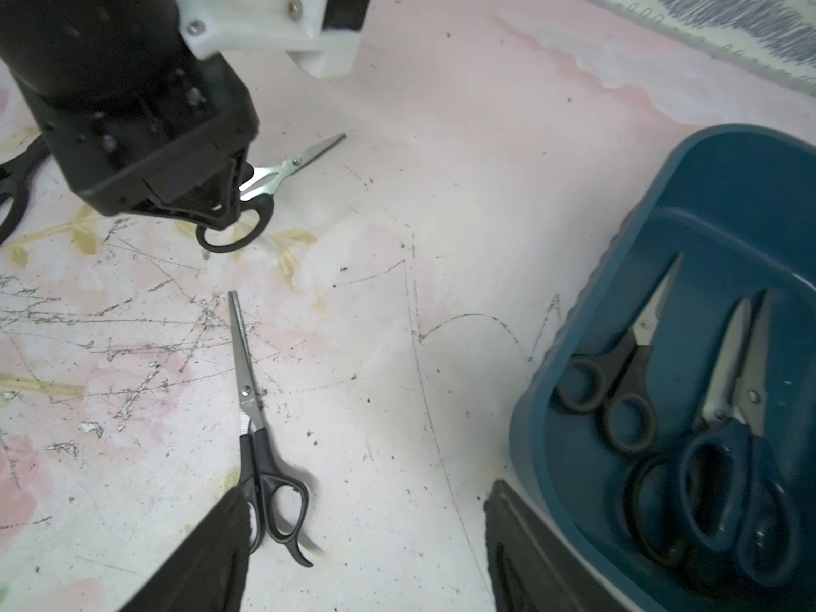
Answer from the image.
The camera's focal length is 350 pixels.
What is the separation between the fingertips and the dark scissors seen at (616, 370)? -> I estimate 0.193 m.
Please estimate how far the blue-handled scissors seen at (733, 407) lies ahead of the gripper tips along its pointing axis. -> Roughly 0.094 m ahead of the tips.
Relative to my fingertips, how far to the side is the blue-handled scissors seen at (733, 407)? -> Should be 0.212 m right.
